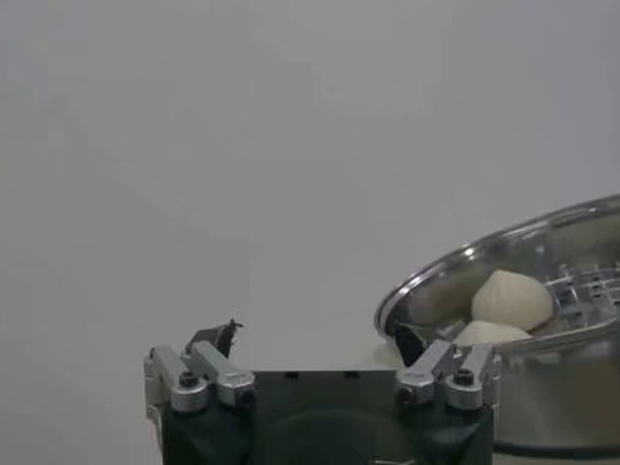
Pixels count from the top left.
How much distance separates the camera from the spot at pixel (412,293)?
=> That's 43.2 cm.
I want to know how far the spot at pixel (244,177) is from the camera.
=> Looks like 58.8 cm.
What's the as-the-crow-flies distance from the spot at pixel (364,89) to the spot at pixel (28,149)?
=> Straight line: 47.9 cm.
Which would the camera see as farther away: the spot at pixel (14,133) or the spot at pixel (596,156)?
=> Looks like the spot at pixel (596,156).
